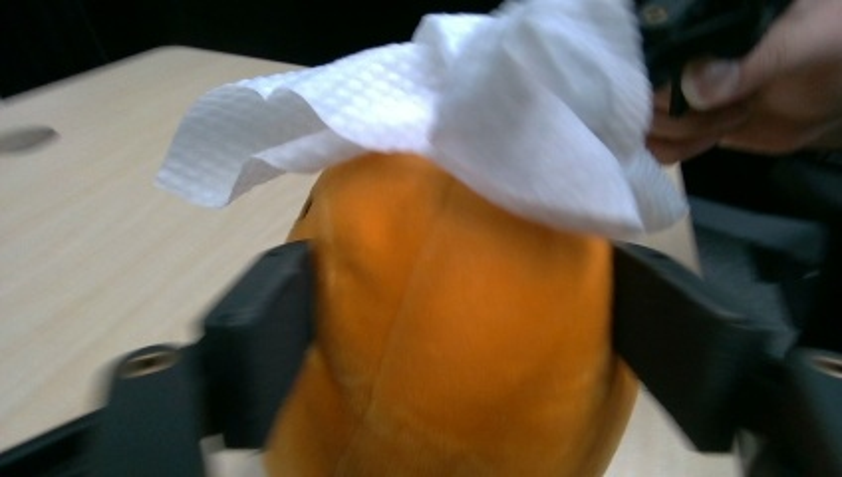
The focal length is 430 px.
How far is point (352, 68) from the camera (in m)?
0.090
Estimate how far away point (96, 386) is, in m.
0.186
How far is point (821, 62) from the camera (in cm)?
14.1
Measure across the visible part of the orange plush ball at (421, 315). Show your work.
Physical size ~ 5.9 cm
Opposite edges: (316, 315), (610, 315)
Apparent size = 610 - 316 = 294 px
